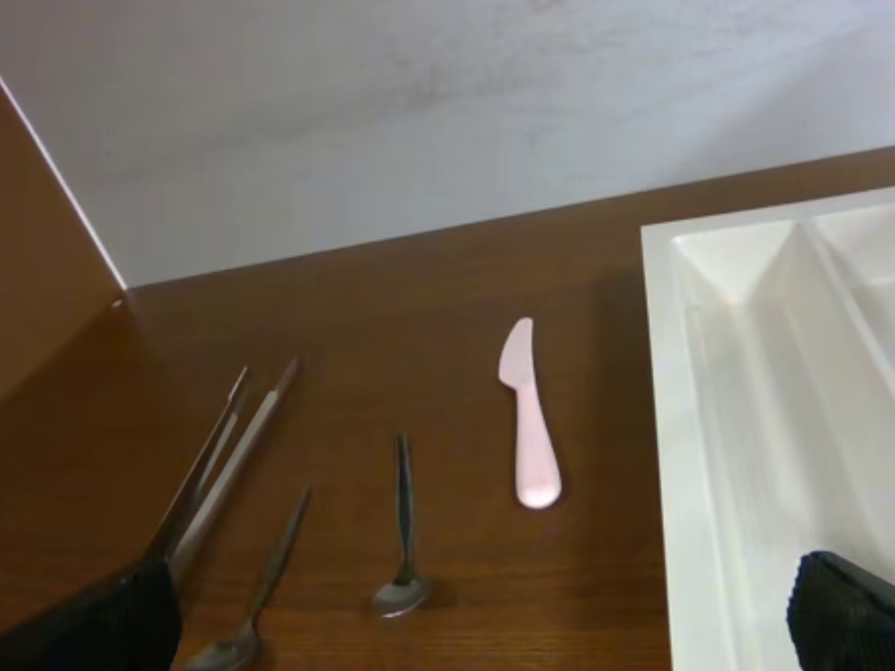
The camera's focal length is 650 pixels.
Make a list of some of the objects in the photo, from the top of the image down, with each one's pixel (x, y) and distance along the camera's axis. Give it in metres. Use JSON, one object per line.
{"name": "pink knife", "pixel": [538, 480], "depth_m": 0.320}
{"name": "metal spoon", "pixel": [408, 590], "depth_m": 0.288}

